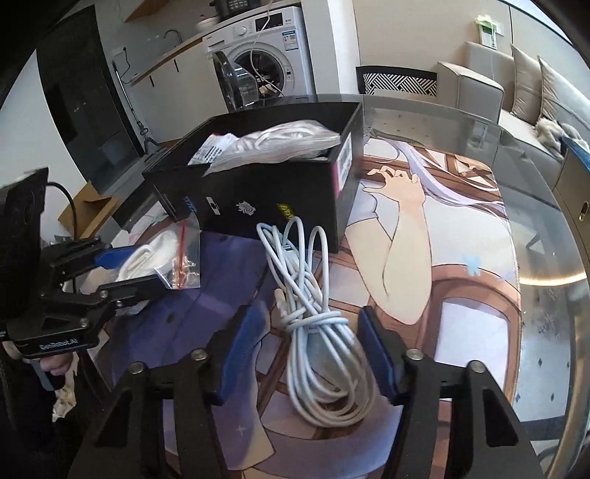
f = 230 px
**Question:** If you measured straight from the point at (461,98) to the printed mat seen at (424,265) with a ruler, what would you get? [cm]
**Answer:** Somewhere around 80.8 centimetres.

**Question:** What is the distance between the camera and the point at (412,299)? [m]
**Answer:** The point at (412,299) sits about 0.131 metres away.

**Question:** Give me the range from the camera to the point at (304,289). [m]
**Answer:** It's roughly 0.127 metres from the lens.

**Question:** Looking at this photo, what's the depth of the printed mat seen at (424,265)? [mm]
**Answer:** Looks like 143 millimetres.

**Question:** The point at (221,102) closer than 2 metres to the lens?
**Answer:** Yes.

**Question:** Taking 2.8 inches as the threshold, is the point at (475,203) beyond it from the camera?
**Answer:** Yes.

